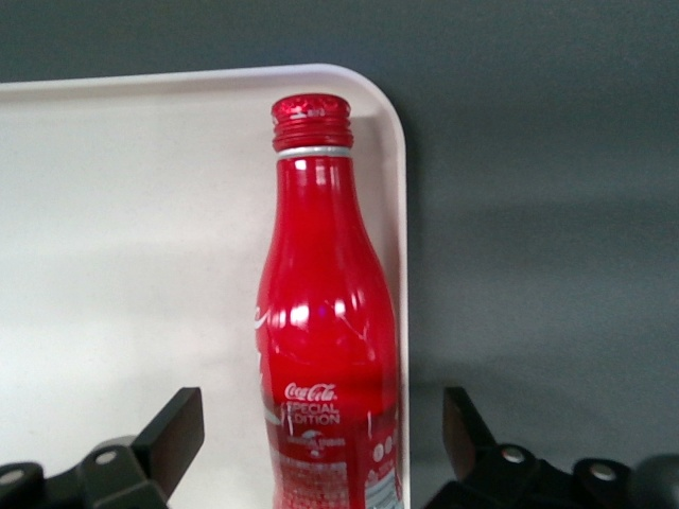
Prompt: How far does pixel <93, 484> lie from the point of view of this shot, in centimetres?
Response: Its depth is about 8.6 cm.

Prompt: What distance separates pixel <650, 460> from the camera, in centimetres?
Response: Approximately 17.5 cm.

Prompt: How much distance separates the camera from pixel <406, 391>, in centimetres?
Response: I'd say 18.4 cm.

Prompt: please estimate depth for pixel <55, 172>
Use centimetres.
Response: The camera is 18.9 cm from pixel <55, 172>.

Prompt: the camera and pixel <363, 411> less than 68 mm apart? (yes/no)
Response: no

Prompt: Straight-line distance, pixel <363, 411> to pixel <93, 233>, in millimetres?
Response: Estimated: 148 mm.

